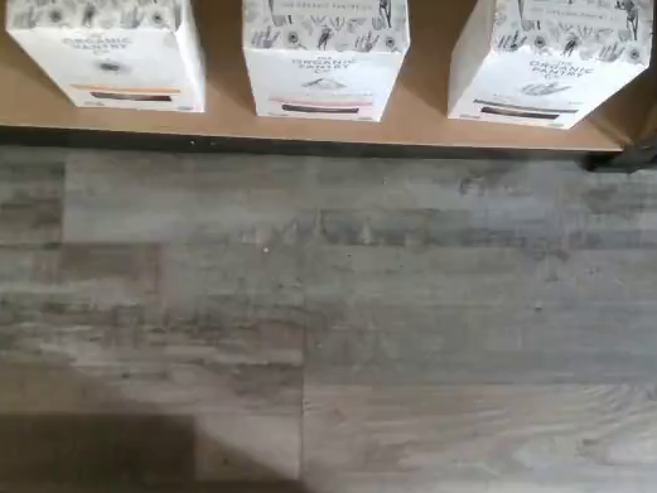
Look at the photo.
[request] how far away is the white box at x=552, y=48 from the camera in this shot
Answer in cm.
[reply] 56.2 cm
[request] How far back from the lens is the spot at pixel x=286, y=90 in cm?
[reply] 64.6 cm
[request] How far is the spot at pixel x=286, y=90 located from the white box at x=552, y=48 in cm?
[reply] 21.7 cm
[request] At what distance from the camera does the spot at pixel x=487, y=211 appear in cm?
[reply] 80.5 cm
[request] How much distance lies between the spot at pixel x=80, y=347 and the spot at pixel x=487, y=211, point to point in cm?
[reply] 44.2 cm
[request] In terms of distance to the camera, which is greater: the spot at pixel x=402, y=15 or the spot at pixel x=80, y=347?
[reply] the spot at pixel x=80, y=347
